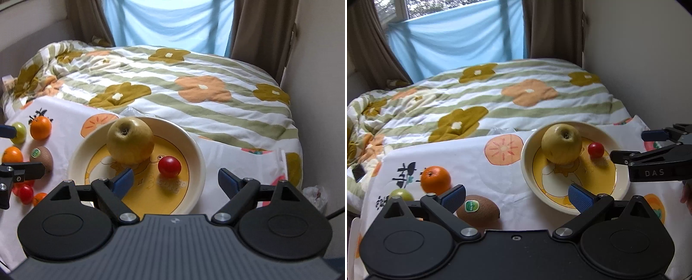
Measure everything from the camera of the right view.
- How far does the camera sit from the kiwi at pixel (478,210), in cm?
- 20.7 centimetres.
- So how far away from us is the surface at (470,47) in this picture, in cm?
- 121.4 centimetres.
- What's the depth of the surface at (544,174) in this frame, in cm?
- 27.3 centimetres.
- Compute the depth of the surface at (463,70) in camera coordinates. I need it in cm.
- 106.3 centimetres.
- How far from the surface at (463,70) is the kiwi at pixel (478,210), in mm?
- 1149 millimetres.
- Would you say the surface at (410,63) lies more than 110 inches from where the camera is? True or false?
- False.
